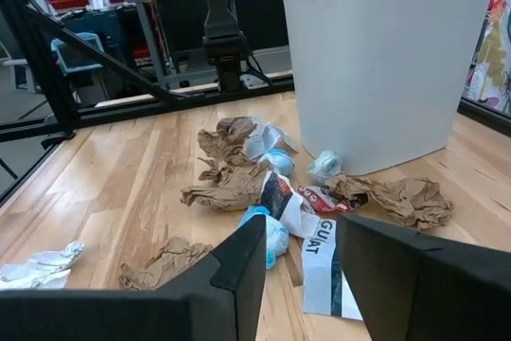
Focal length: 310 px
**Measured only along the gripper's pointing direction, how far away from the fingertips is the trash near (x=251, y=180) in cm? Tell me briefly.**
The trash near (x=251, y=180): 24.6 centimetres.

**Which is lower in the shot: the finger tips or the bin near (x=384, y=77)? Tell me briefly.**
The finger tips are lower in the shot.

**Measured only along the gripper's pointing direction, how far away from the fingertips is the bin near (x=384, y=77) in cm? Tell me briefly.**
The bin near (x=384, y=77): 24.4 centimetres.

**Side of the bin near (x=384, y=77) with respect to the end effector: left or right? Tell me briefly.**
Confirmed: right.

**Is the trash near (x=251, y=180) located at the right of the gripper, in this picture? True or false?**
false

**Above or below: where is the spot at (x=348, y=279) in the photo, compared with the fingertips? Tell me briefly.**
The spot at (x=348, y=279) appears below the fingertips in the photo.

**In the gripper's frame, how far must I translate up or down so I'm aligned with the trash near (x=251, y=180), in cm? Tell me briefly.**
Move the gripper 8.3 centimetres down.

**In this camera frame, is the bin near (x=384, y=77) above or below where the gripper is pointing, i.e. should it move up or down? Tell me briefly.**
Up, in its own frame.

